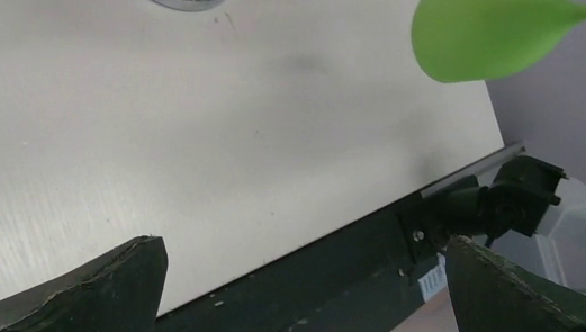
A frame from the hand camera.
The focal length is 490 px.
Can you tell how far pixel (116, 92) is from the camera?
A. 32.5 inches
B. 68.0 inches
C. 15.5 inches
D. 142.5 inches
C
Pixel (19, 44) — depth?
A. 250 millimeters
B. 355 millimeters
B
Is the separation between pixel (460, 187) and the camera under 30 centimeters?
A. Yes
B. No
B
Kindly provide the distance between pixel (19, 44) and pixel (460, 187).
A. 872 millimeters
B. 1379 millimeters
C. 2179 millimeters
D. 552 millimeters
D
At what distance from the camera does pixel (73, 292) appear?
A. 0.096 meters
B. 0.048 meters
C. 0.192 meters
A
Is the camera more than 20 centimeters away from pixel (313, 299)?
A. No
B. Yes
B
